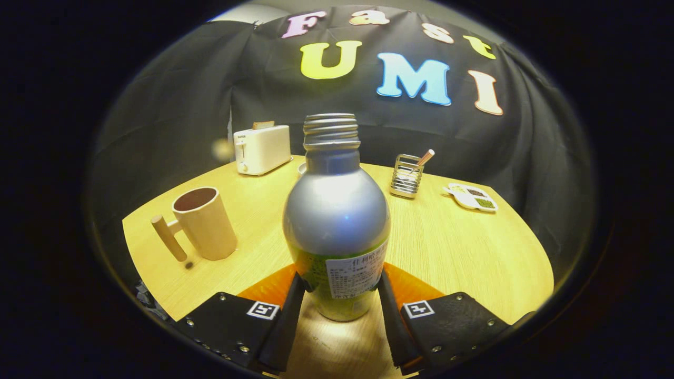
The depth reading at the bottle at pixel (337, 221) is 3 inches.
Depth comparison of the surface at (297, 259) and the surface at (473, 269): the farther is the surface at (473, 269).
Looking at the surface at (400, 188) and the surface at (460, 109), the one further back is the surface at (460, 109).
